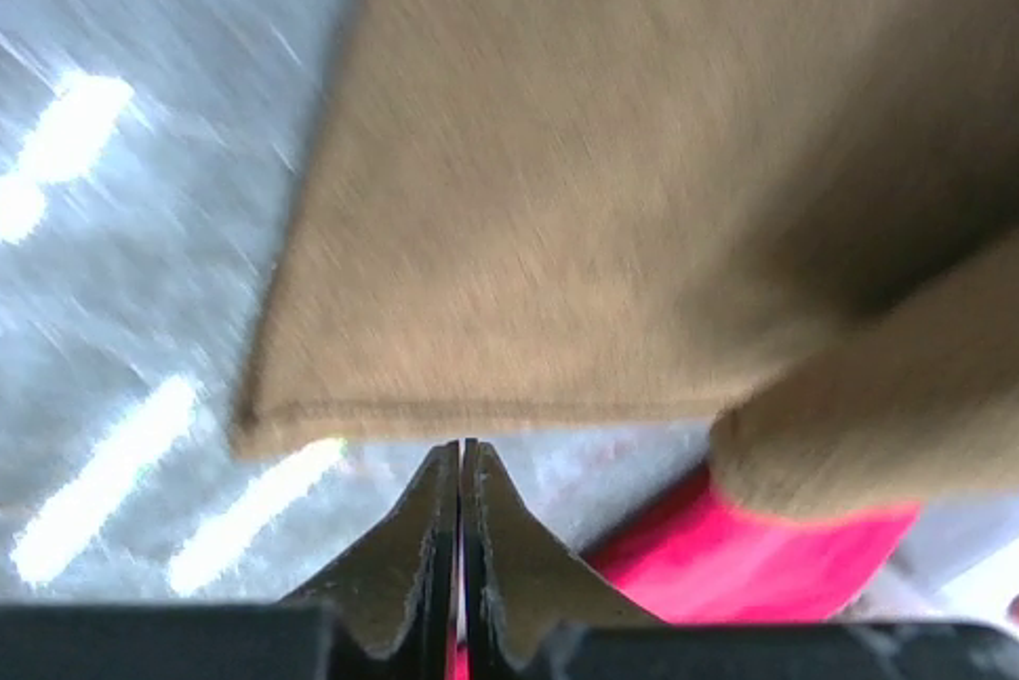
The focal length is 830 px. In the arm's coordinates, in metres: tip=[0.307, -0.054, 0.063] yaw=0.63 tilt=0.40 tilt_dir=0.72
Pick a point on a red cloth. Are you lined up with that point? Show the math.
Red cloth: pixel (697, 563)
Going straight down, the gripper lands at: (369, 283)
Offset right in the image: about 0.113 m
Offset up in the image: about -0.175 m
Image right, in the arm's axes = (cos(yaw), sin(yaw)) = (cos(0.63), sin(0.63)) = (0.808, 0.589)
Image up, in the arm's axes = (-sin(yaw), cos(yaw)) = (-0.589, 0.808)
Move = offset right * image right + offset up * image up = 0.113 * (0.808, 0.589) + (-0.175) * (-0.589, 0.808) = (0.194, -0.075) m
Goal = tip + move = (0.307, -0.054) + (0.194, -0.075) = (0.501, -0.129) m
Length of the move = sqrt(0.194^2 + (-0.075)^2) = 0.208 m
Lined up (within 0.02 m)? 0.208 >= 0.02, so no
